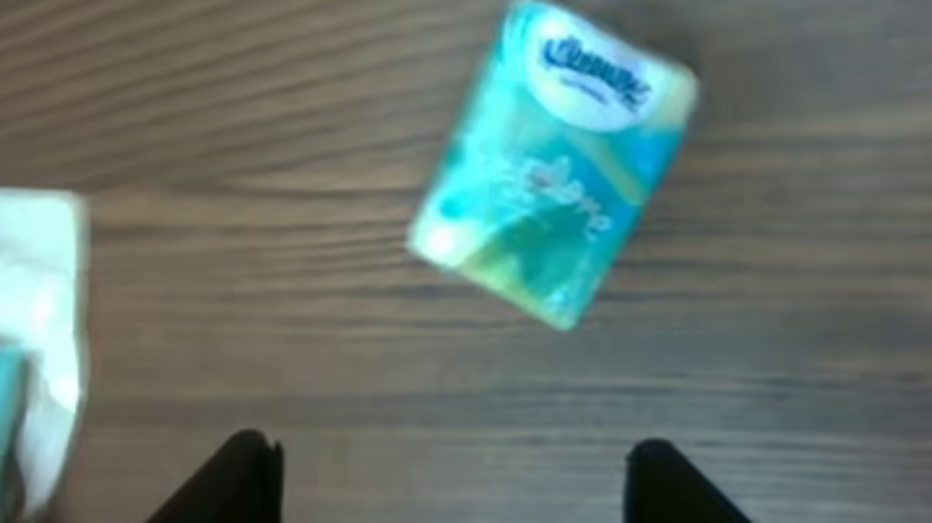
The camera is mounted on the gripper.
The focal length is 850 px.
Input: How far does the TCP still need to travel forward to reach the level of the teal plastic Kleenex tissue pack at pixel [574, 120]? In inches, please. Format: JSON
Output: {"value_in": 4.8}
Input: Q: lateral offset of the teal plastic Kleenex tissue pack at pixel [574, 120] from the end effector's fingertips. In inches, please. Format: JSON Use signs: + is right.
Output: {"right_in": 0.9}
